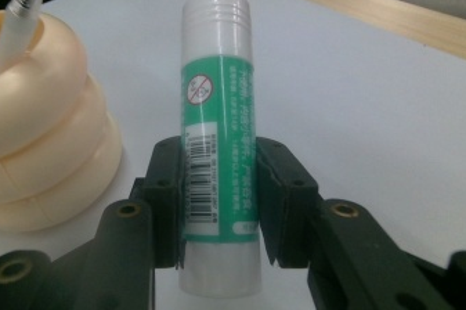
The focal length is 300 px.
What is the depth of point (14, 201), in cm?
15.7
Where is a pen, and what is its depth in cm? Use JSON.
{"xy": [22, 8], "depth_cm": 11.8}
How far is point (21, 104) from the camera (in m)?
0.125
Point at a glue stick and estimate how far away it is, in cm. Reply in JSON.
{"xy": [220, 270], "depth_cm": 8.3}
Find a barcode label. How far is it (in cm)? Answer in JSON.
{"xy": [202, 209], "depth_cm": 8.7}
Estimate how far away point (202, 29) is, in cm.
9.6
